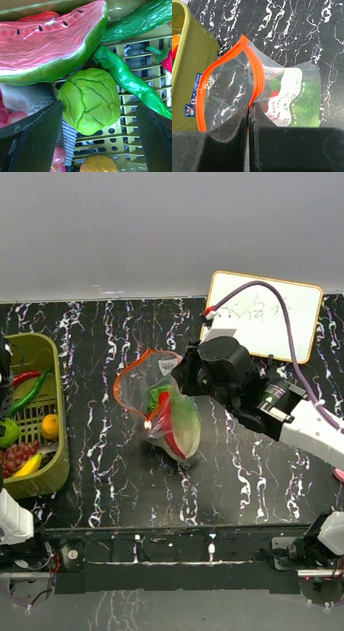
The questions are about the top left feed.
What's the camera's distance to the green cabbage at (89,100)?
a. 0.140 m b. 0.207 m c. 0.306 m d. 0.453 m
a
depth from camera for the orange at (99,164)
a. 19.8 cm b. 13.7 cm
a
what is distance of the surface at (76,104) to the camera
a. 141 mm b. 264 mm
a
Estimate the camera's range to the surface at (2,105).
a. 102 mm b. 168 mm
b
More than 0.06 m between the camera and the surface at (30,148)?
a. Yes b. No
a
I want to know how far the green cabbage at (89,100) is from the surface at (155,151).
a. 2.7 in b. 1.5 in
a
